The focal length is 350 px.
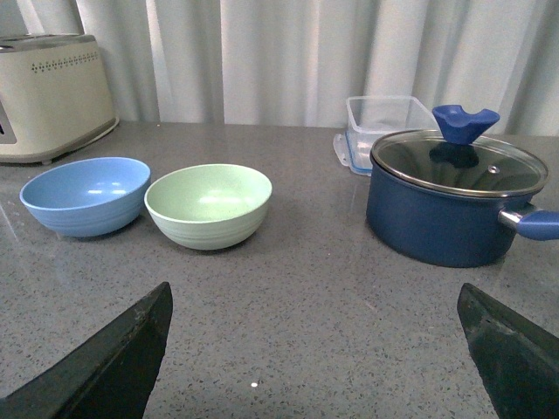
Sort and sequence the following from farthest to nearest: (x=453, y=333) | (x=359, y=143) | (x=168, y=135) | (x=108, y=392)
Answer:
(x=168, y=135) > (x=359, y=143) > (x=453, y=333) > (x=108, y=392)

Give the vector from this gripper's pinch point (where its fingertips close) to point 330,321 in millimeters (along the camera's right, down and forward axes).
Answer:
(34, 68, 190)

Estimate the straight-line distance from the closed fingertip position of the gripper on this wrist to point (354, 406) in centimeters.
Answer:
17.1

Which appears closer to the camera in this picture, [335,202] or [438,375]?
[438,375]

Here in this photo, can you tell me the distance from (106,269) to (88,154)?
1.165 feet

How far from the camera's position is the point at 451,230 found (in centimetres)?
32.5

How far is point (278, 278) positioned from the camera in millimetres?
336

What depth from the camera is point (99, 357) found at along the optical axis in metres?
0.069

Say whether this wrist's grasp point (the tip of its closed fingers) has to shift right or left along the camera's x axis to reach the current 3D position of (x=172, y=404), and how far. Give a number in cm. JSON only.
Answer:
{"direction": "left", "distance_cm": 7.9}

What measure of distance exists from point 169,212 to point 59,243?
126 mm

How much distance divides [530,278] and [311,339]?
233 mm

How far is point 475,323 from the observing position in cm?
9.2

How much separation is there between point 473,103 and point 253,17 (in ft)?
1.543

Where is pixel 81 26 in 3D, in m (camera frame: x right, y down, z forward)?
(-0.409, -0.387, 0.711)

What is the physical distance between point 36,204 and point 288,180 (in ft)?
1.053

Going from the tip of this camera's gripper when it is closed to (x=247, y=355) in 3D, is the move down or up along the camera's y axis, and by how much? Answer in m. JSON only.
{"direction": "down", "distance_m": 0.085}

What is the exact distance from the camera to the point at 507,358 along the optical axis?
0.081 meters

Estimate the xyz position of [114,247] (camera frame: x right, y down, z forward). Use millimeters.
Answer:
(-180, 37, 378)

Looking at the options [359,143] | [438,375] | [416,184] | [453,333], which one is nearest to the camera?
[438,375]

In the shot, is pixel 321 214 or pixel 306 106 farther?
pixel 306 106

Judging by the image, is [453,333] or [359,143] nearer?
[453,333]

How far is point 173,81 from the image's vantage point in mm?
734

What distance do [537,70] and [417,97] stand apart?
0.774ft

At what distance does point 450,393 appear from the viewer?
0.236 metres

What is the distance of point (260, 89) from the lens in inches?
29.19

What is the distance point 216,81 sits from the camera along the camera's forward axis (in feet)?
2.483

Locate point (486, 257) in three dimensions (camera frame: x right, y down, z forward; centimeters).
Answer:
(20.4, 4.3, 34.2)
